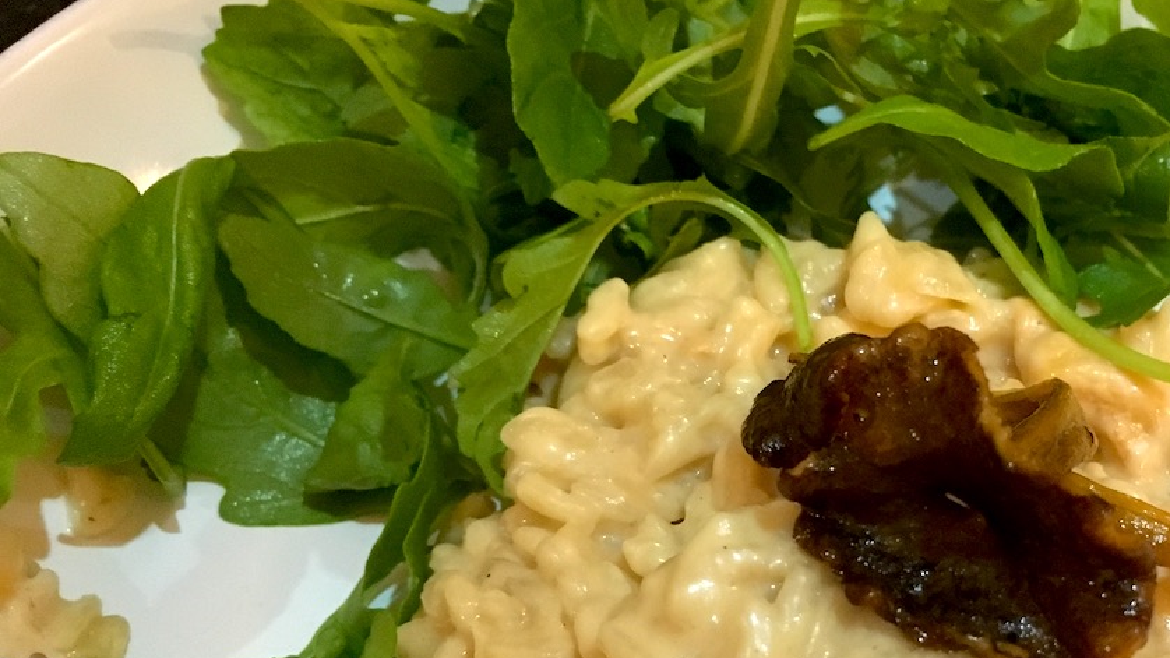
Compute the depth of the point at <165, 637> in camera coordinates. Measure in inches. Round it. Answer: About 10 in
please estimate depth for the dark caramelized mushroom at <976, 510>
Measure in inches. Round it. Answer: About 9 in
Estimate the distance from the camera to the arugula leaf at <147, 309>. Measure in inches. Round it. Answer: About 9 in
